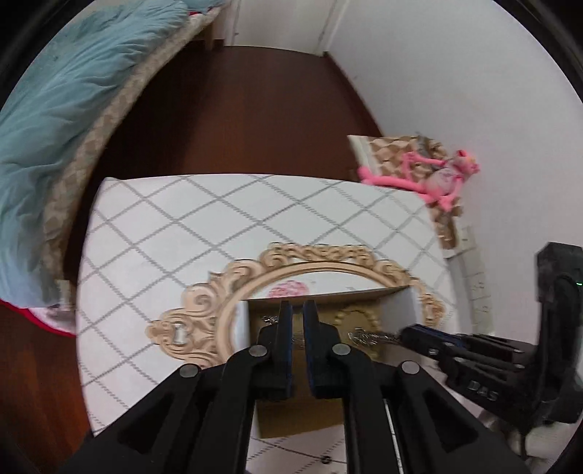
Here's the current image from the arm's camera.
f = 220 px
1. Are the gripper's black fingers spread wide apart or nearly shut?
The two black fingers are nearly closed, with only a narrow gap between them.
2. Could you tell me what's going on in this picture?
A black robotic gripper reaches over an open box with a few small items inside, on a white patterned surface, with a pink plush toy beyond it and a bed with a light blue cover off to the left.
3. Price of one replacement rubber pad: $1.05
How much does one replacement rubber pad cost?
$1.05
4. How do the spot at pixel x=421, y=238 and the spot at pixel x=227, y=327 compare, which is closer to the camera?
spot at pixel x=227, y=327
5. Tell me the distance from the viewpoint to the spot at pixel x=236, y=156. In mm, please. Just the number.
854
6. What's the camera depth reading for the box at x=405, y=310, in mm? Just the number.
217
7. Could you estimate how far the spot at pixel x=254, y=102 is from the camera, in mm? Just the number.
1024
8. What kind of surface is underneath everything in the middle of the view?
It is a white surface with a grey diamond lattice pattern and an ornate tan scroll design.
